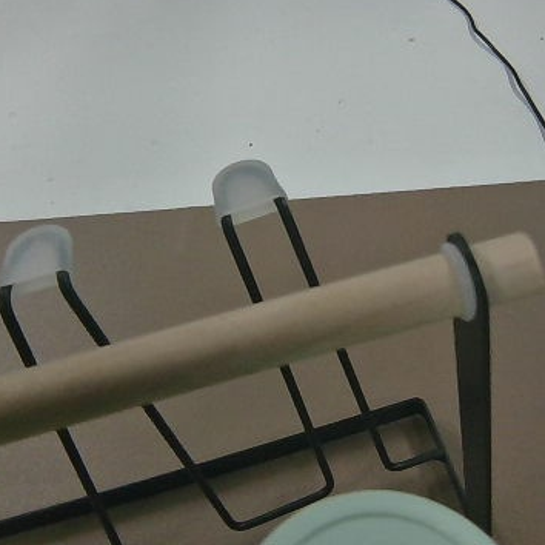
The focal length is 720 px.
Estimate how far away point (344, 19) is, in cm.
75.2
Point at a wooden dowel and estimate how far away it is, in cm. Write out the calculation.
Pixel: (16, 405)
Edges: (133, 339), (151, 401)
Size in pixels = sqrt((151 - 133)^2 + (401 - 339)^2) = 65 px
True size ≈ 1.3 cm
Depth = focal length * true size / size in pixels = 720 * 1.3 / 65 = 14.4 cm
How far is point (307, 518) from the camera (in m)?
0.15
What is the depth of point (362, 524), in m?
0.15
